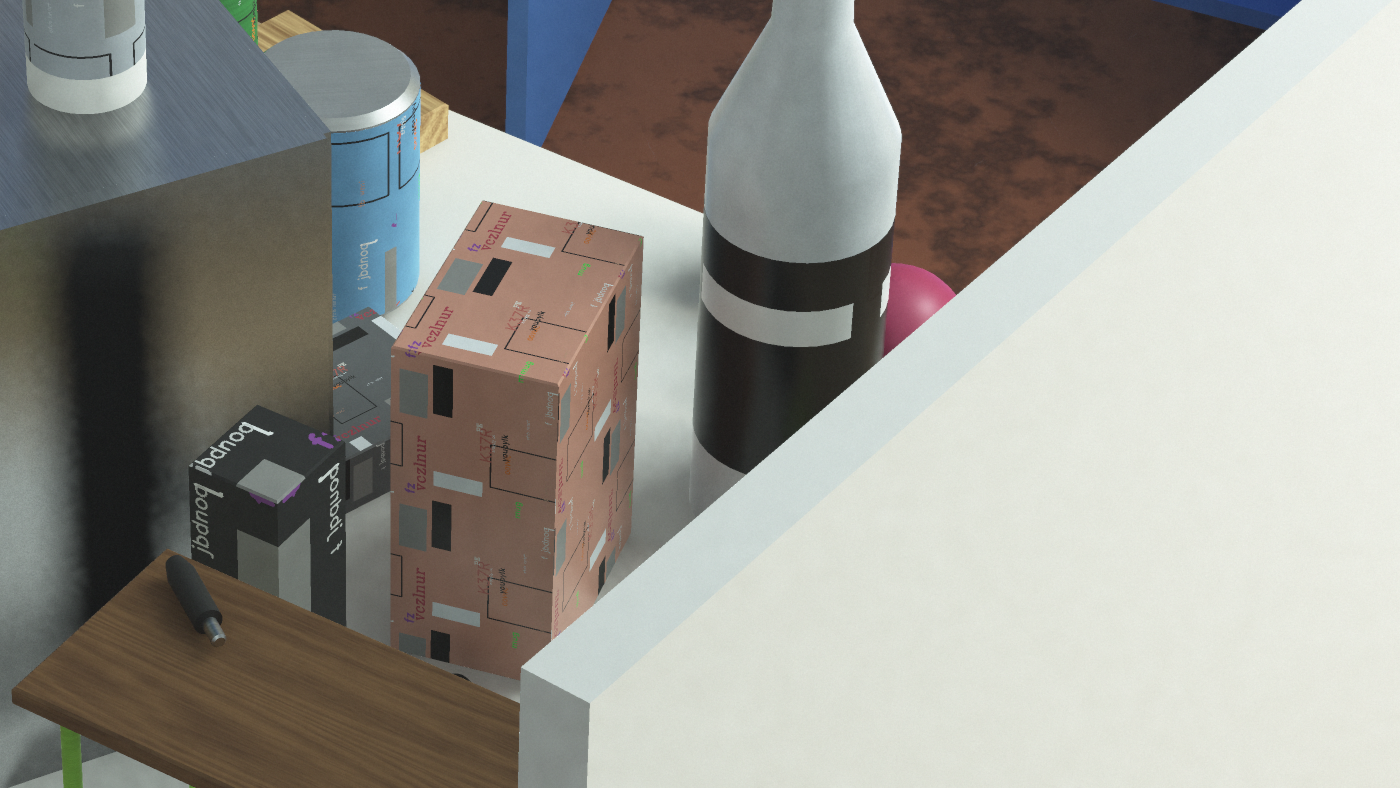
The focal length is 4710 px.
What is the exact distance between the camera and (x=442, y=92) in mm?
3304

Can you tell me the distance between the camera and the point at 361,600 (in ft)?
6.22

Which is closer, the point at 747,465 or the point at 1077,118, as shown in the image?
the point at 747,465

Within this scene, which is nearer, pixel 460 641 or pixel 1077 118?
pixel 460 641

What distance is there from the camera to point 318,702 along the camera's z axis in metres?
1.55

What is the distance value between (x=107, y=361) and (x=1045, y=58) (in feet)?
5.71

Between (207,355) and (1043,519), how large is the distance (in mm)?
539

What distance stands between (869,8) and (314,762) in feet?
6.37

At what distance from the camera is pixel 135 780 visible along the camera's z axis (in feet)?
5.93

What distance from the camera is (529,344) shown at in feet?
5.86

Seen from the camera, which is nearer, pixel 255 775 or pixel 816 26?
pixel 255 775

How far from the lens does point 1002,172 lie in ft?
10.68

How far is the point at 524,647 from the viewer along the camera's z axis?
1851mm

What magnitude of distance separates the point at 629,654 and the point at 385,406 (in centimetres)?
86.3

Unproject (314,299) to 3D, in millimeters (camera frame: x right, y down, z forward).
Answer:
(-142, -35, 1739)

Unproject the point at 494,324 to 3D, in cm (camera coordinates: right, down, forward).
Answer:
(-7.8, -2.6, 179.3)

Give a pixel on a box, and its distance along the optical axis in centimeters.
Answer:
(513,437), 178.8 centimeters

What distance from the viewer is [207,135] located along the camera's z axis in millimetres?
1697
